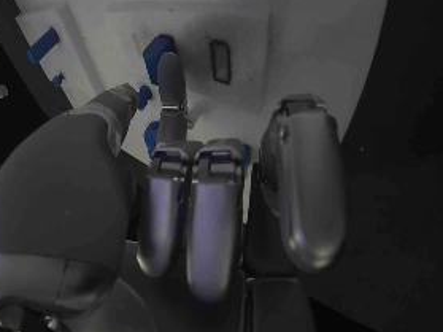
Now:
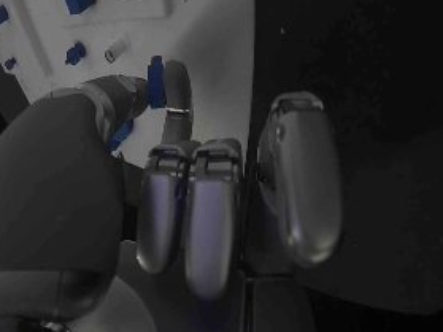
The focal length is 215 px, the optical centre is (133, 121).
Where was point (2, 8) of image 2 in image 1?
[52, 31]
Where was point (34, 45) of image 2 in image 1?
[89, 73]
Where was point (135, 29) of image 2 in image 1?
[218, 101]
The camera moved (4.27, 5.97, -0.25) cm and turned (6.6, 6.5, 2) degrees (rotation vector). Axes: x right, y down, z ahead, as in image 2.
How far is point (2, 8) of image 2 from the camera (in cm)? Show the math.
Same point in image 1: (52, 31)
Lens distortion: too large to triangulate
Estimated depth ~ 21.8 cm
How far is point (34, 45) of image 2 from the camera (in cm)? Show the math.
Same point in image 1: (89, 73)
Lens distortion: too large to triangulate
Estimated depth ~ 24.0 cm
